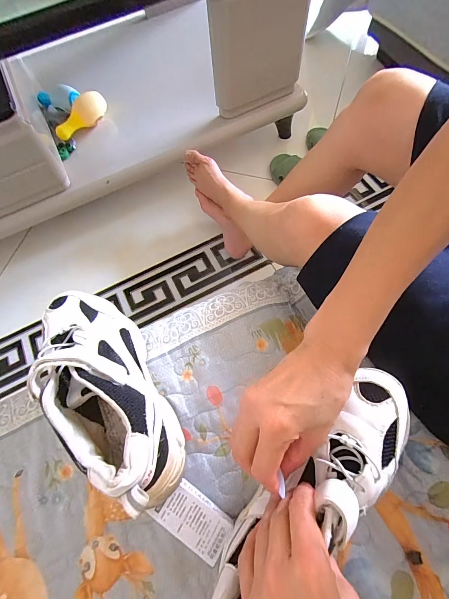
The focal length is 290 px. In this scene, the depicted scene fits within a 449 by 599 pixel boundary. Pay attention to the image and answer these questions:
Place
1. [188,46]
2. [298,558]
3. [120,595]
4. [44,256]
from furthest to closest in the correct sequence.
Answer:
[188,46], [44,256], [120,595], [298,558]

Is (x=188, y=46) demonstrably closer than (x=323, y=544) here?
No

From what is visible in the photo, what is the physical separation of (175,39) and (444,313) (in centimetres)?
127.1

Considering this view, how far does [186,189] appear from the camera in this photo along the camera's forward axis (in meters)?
0.82

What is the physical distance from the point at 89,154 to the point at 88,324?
681 mm

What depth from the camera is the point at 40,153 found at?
2.042 ft

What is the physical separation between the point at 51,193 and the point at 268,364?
68.0 cm

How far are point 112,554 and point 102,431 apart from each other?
11.8cm

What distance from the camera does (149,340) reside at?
0.35m

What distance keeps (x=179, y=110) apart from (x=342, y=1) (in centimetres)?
80.4

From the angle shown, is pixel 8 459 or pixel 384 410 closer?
pixel 384 410

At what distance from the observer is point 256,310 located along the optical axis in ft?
1.20

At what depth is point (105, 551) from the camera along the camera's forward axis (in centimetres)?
28.1

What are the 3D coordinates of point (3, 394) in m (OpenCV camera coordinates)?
(-0.519, 0.223, 0.675)

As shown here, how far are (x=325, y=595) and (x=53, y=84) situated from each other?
1.51 meters

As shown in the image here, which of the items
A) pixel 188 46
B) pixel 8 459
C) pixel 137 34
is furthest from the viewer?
pixel 188 46

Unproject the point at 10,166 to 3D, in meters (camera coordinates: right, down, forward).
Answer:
(-0.457, -0.285, 0.616)

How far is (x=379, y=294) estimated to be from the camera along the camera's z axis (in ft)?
0.74

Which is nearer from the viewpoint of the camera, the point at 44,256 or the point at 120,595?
the point at 120,595

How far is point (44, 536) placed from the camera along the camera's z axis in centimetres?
28.6

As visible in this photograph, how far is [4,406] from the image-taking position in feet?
1.09

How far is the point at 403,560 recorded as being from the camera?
266 millimetres

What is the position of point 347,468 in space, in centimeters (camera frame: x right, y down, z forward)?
(9.5, 13.1, 22.3)
